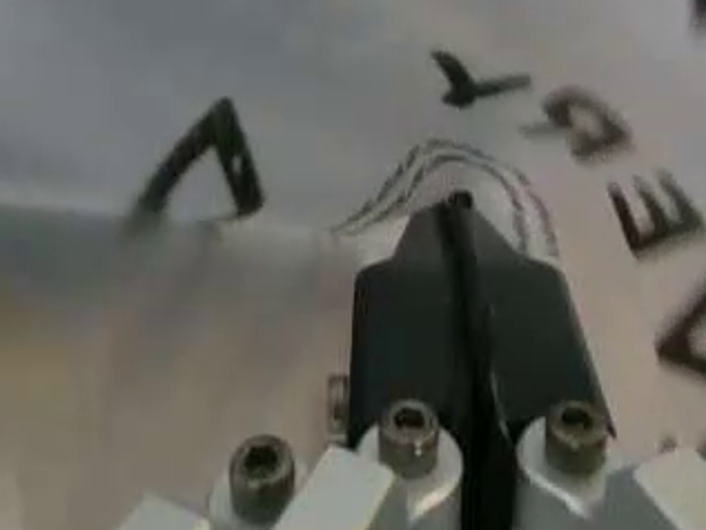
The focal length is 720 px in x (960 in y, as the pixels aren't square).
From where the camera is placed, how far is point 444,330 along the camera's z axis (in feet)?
0.38

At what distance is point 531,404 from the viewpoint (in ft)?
0.33

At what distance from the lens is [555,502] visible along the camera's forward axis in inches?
3.43

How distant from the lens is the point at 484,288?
0.394 ft

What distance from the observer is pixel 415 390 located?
10.4cm

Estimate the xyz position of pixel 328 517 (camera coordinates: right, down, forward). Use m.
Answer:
(-0.002, 0.020, 0.076)

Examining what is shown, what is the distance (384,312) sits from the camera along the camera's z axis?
119mm

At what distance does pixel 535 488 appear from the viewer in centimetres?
8.9

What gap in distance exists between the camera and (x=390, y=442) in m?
0.09

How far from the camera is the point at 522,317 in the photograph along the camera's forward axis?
0.377 ft
